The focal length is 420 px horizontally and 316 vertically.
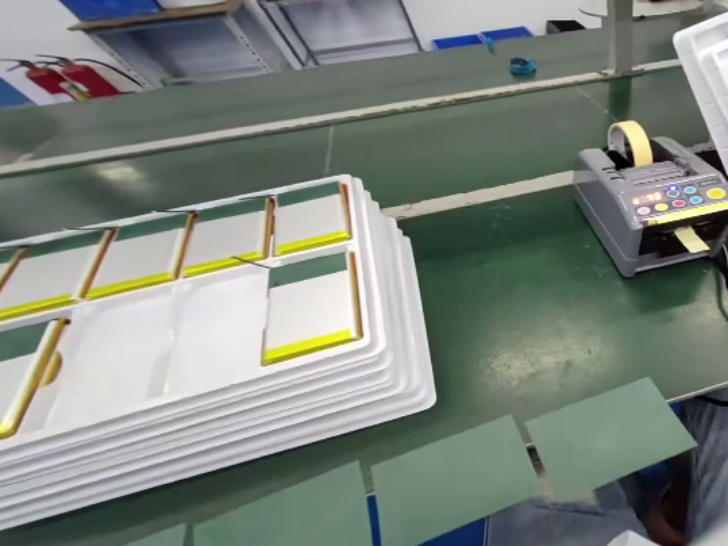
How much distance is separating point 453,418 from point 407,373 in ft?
0.236

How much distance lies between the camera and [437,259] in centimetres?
54.8

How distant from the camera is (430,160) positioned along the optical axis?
2.421 feet

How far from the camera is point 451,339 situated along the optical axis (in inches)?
18.08

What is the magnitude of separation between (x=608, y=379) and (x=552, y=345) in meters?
0.071

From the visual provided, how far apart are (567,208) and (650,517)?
0.571 metres

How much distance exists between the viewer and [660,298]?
0.379 metres

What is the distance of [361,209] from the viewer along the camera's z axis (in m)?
0.489

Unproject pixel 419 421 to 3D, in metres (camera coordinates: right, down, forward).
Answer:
(0.047, 0.177, 0.414)

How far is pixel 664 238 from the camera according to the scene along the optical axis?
0.329 meters

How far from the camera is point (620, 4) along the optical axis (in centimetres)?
66.5

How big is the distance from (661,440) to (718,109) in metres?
0.401

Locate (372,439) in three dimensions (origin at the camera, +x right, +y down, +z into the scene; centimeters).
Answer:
(1.0, 19.3, 42.5)

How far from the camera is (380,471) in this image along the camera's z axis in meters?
0.399

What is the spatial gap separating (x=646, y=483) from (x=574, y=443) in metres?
0.341

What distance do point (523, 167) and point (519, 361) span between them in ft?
1.362

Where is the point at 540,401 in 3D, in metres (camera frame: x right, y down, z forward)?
(0.144, 0.155, 0.364)

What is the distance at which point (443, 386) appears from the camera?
1.397 ft
